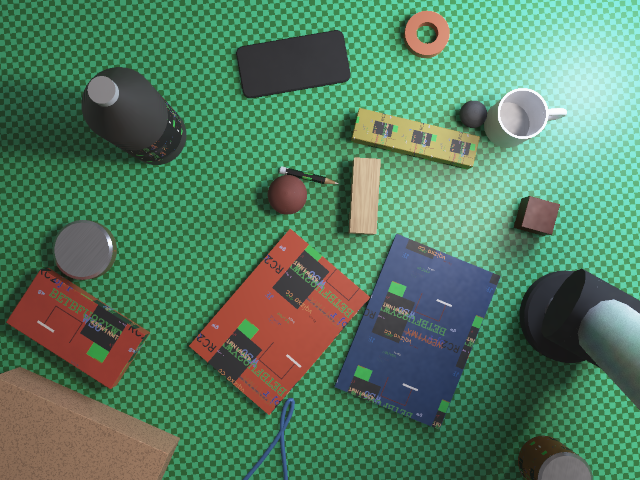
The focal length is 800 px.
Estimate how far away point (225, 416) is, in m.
1.17
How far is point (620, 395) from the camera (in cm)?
117.6
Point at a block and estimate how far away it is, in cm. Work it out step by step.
Position in the image: (536, 216)
Opposite edges: (518, 210), (555, 221)
Apparent size = √((555 - 518)² + (221 - 210)²) = 39 px
Physical size ≈ 5.5 cm
Depth = focal length · physical size / apparent size = 800 · 5.5 / 39 = 112.8 cm
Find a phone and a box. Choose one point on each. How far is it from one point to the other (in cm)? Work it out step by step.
Phone: at (293, 64), depth ≈ 117.5 cm
Box: at (78, 327), depth ≈ 113.1 cm
Offset across the image ≈ 48.5 cm
Depth offset = 117.5 - 113.1 = 4.4 cm
Distance = √(offset across the image² + depth offset²) = √(48.5² + 4.4²) = 48.7 cm
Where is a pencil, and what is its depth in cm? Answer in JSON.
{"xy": [306, 176], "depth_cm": 116.9}
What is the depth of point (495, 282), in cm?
116.8
